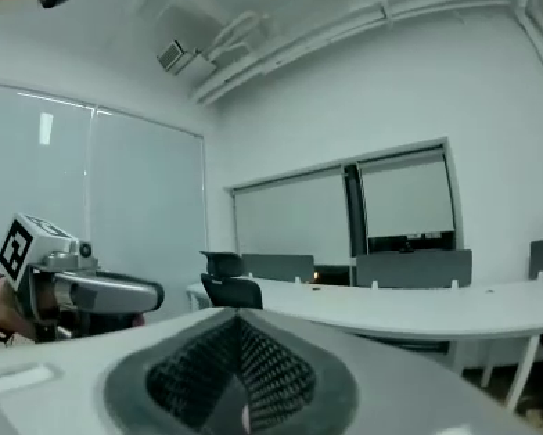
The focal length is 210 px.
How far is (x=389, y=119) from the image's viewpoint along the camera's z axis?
4.867 ft

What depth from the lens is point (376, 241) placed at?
5.684ft

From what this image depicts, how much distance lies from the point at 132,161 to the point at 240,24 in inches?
67.52

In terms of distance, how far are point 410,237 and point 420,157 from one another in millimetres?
680

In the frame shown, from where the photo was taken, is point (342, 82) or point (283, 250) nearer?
point (342, 82)

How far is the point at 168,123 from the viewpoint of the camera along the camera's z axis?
5.902 feet

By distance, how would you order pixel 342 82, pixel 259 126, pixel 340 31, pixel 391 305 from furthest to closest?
pixel 259 126 → pixel 342 82 → pixel 340 31 → pixel 391 305

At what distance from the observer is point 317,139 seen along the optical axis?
1809 mm

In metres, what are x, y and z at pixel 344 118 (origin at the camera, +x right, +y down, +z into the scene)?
(0.646, -0.843, 1.675)

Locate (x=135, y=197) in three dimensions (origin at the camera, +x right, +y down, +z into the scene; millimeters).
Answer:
(-1146, -163, 1520)

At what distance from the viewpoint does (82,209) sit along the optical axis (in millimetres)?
1156

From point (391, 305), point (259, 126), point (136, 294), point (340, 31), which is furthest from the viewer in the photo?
point (259, 126)

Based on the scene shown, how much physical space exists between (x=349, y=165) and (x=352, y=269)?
91.7 centimetres

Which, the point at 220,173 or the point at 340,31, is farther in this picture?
the point at 220,173

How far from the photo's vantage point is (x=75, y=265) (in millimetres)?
169

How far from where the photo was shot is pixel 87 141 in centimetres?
118.2

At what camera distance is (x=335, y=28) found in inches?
52.85

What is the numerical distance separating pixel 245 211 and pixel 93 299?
89.59 inches

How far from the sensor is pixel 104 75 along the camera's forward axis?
1.251 metres

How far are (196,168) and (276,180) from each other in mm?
877

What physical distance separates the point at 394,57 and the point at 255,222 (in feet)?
6.869

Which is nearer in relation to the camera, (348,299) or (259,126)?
(348,299)

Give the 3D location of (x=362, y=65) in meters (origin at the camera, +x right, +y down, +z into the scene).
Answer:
(0.847, -1.319, 1.550)
